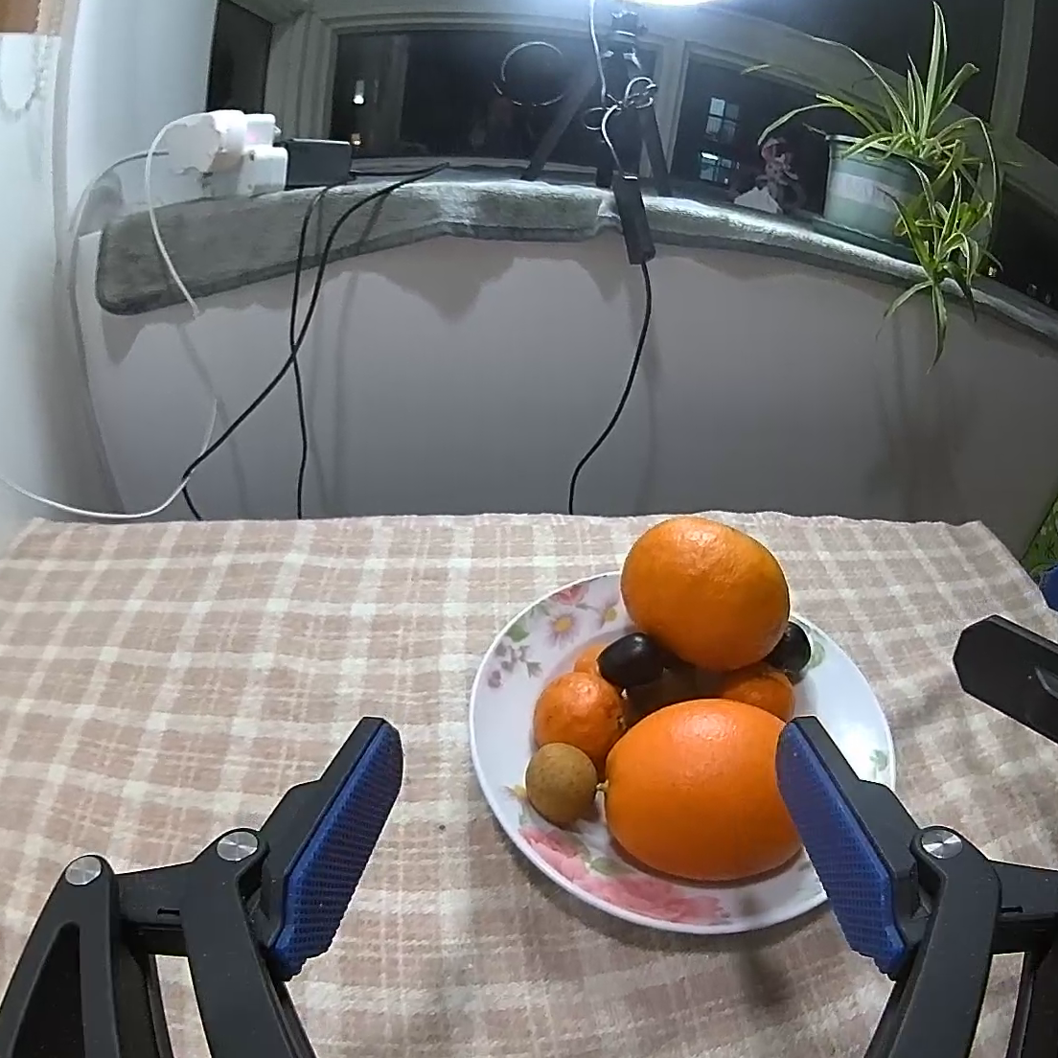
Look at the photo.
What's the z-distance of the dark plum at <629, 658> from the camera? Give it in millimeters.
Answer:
That's 229 millimeters.
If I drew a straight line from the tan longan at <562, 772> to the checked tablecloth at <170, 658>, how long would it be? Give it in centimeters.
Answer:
They're about 21.1 centimeters apart.
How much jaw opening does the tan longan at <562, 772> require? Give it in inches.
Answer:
1.0 inches, roughly.
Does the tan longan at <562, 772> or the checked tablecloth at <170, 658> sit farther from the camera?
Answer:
The more distant is the checked tablecloth.
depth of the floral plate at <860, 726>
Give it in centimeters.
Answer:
Its depth is about 23.8 centimeters.
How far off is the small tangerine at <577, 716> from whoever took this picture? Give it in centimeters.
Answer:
Roughly 21.3 centimeters from the viewpoint.
